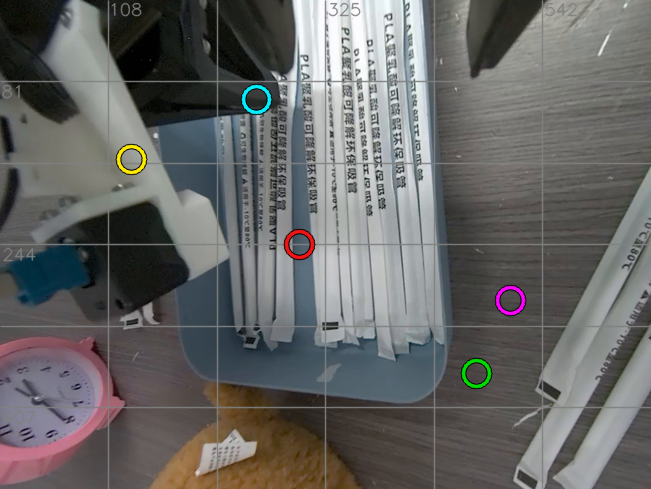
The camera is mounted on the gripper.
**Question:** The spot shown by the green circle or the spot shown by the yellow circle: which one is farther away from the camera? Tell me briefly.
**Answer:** I think the spot shown by the green circle.

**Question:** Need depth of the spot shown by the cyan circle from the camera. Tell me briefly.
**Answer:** About 18 centimeters.

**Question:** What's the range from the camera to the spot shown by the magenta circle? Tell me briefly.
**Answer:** Around 18 centimeters.

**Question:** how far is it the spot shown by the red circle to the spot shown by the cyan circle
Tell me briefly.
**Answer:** About 9 centimeters, straight-line.

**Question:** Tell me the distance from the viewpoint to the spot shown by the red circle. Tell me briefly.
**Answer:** The camera is 25 centimeters from the spot shown by the red circle.

